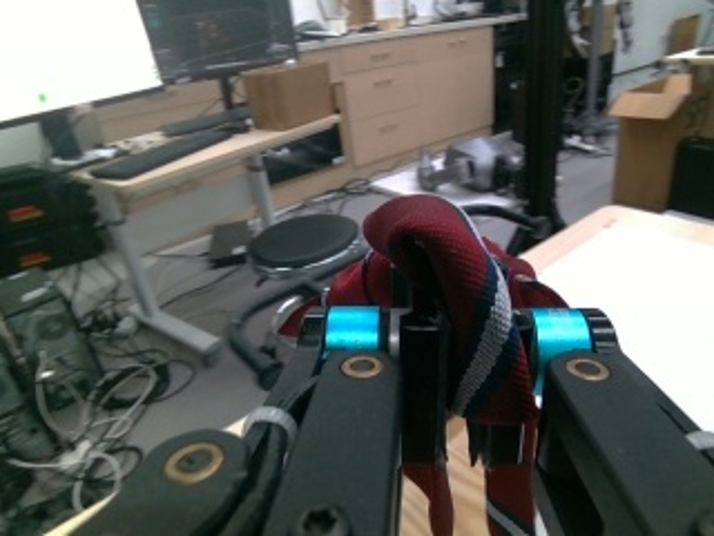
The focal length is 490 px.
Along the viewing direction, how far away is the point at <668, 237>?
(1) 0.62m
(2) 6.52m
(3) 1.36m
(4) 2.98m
1
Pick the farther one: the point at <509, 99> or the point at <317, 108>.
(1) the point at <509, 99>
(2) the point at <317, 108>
1
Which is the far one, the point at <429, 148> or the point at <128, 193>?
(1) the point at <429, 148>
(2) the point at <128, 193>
1
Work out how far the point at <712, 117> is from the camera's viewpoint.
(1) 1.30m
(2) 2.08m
2
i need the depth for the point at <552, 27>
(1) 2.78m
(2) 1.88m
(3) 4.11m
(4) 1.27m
4
